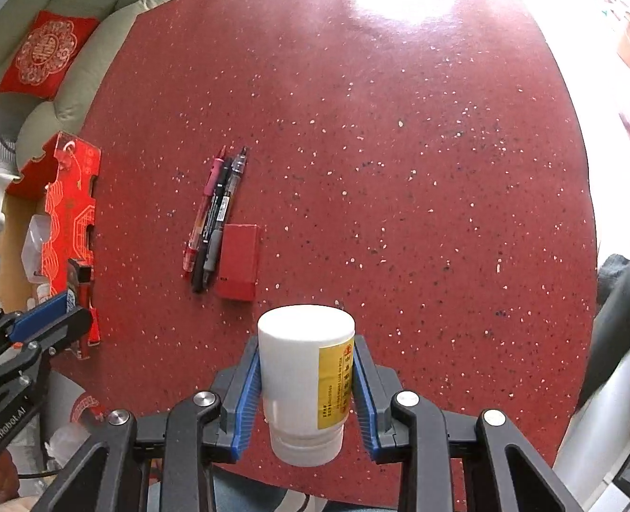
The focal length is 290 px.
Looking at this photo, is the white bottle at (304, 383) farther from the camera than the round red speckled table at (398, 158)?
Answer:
Nope.
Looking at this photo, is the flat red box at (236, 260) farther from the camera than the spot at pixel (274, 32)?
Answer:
Nope.
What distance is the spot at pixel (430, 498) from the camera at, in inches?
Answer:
1.6 in.
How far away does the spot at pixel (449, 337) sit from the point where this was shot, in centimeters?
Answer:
21.7 cm.
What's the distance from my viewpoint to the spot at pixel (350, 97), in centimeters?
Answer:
26.1 cm.
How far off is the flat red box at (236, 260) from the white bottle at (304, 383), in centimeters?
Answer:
18.4 cm.
